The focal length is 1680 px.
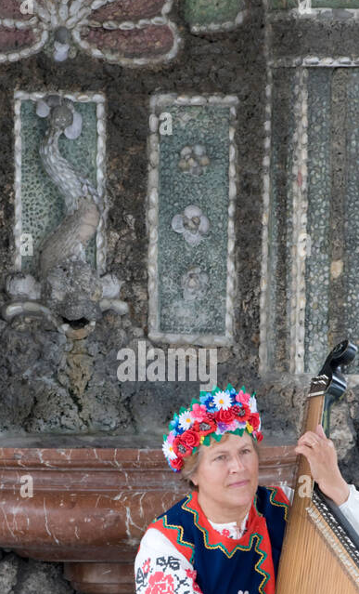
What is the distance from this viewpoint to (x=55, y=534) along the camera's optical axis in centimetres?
474

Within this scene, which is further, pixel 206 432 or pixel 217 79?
pixel 217 79

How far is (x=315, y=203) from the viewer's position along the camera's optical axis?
534cm

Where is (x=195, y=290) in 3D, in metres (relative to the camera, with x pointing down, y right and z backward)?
(-0.02, 0.05, -5.64)

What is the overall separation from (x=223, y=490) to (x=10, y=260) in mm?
1680

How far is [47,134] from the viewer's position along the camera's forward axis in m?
5.54

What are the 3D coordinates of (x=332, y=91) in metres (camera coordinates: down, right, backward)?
(-0.64, 0.48, -5.33)

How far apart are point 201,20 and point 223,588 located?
2.19 m

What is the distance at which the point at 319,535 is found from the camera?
394 cm

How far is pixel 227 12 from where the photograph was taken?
18.3 ft

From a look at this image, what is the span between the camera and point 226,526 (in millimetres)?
4152

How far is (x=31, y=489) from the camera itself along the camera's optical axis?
15.7ft

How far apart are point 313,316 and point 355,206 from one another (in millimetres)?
369

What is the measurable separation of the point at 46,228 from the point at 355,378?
1138 mm

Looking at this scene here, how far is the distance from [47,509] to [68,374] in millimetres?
812

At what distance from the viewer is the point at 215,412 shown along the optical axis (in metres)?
4.12

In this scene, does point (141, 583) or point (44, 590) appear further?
point (44, 590)

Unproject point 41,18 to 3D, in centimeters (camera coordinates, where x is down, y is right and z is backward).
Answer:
(-90, -45, -551)

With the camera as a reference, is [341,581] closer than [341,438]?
Yes

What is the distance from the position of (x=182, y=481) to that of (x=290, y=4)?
157 cm

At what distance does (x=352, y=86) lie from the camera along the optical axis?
533 centimetres
